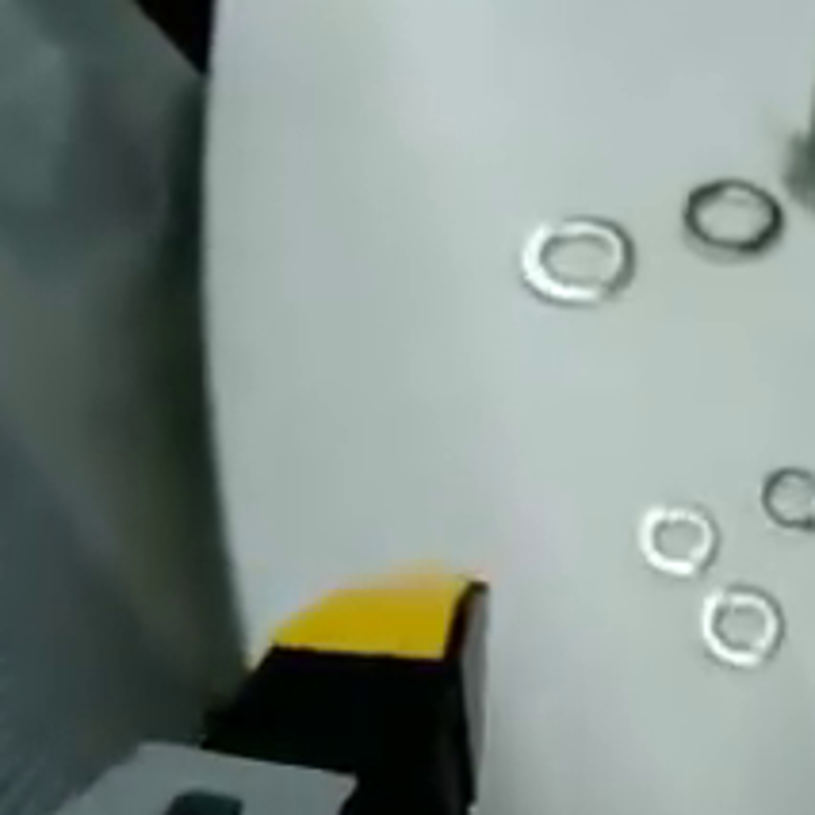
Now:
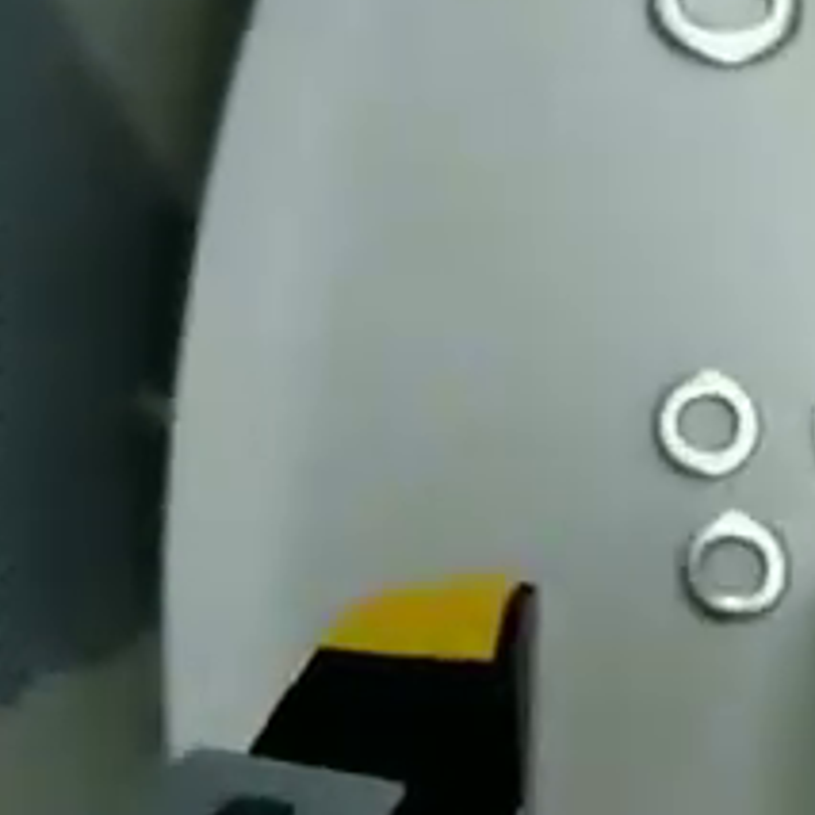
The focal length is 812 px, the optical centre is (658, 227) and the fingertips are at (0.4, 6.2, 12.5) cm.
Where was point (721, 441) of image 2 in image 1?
[692, 546]
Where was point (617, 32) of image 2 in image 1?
[503, 304]
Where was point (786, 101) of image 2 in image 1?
[644, 315]
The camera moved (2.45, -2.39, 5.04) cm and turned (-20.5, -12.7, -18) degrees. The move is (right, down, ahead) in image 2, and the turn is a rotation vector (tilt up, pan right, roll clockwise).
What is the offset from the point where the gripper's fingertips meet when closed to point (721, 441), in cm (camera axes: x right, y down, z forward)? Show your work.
Same point in image 1: (692, 546)
Lens distortion: too large to triangulate
Depth by eye ≈ 14.1 cm
Right of the camera = (x − centre x) × depth / focal length = (721 − 658) × 14.1 / 812 = 1.1 cm
Down from the camera = (y − centre y) × depth / focal length = (441 − 227) × 14.1 / 812 = 3.7 cm
From the fingertips = (right, down, depth) − fingertips = (1.1, 3.7, 14.1) − (0.4, 6.2, 12.5) = (0.7, -2.5, 1.6) cm
Between the fingers? no
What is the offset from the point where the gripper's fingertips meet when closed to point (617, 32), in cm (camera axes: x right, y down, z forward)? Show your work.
Same point in image 1: (503, 304)
Lens distortion: small
Without the rotation = (503, 304) rotated by (20.5, 12.7, 18) degrees = (712, -12)
Parallax in x = 712 − 617 = 95 px
Pixels from centre = 712 − 658 = 54 px
Depth = (focal length × move right − pixels from centre × move ahead) / parallax = (812 × 2.45 − 54 × 5.04) / 95 = (1989.4 − 272.16) / 95 = 1717.24 / 95 = 18.1 cm
Right of the camera = (x − centre x) × depth / focal length = (617 − 658) × 18.1 / 812 = -0.9 cm
Down from the camera = (y − centre y) × depth / focal length = (32 − 227) × 18.1 / 812 = -4.3 cm
From the fingertips = (right, down, depth) − fingertips = (-0.9, -4.3, 18.1) − (0.4, 6.2, 12.5) = (-1.3, -10.5, 5.6) cm
Between the fingers? no
